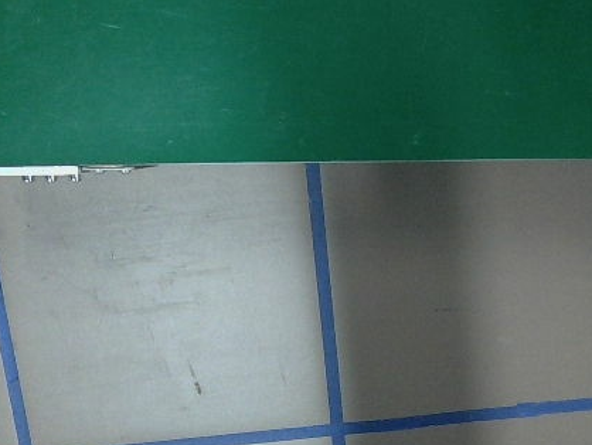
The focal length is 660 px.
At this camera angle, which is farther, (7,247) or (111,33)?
(7,247)

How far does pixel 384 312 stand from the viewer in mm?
487

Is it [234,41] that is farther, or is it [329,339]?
[329,339]

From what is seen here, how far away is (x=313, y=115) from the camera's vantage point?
1.291ft

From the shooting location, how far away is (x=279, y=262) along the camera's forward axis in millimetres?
481

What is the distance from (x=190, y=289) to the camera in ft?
1.588

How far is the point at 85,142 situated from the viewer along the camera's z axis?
395 mm

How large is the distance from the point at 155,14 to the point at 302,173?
0.488 ft

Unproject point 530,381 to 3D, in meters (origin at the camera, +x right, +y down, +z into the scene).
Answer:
(0.179, 0.121, 0.495)

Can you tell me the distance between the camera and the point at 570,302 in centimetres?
48.6

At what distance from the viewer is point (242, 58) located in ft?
1.281

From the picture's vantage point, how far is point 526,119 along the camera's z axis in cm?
39.5

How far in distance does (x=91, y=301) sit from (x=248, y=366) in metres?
0.127

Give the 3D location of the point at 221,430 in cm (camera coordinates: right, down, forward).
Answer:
(-5.7, 16.0, 49.9)

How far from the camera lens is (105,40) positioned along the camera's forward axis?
1.276ft

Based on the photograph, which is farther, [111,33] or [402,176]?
[402,176]

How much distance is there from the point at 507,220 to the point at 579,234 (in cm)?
5.5

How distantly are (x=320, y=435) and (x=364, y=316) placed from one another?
3.94 inches

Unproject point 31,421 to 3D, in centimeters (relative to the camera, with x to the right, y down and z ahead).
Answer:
(-20.3, 15.3, 49.7)

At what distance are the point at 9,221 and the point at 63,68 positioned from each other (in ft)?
0.469

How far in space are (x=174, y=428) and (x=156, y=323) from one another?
3.32 inches
